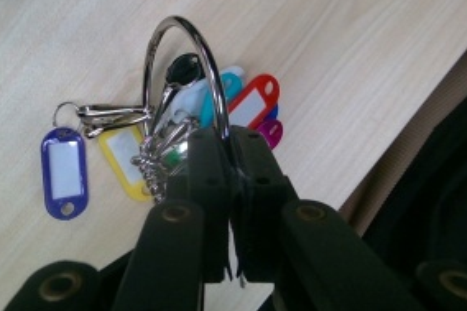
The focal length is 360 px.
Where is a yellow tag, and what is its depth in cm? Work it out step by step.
Pixel: (122, 158)
Edge pixels: (118, 130), (134, 198)
Apparent span = sqrt((134 - 118)**2 + (198 - 130)**2) = 70 px
Actual span ~ 3.8 cm
Depth = focal length * actual span / apparent span = 360 * 3.8 / 70 = 19.5 cm
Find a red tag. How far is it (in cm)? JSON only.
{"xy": [255, 101], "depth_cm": 18.8}
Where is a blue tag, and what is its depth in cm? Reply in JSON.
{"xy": [63, 173], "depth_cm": 18.6}
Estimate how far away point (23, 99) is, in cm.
17.9
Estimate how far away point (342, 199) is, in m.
0.219
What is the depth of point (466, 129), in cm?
28.4
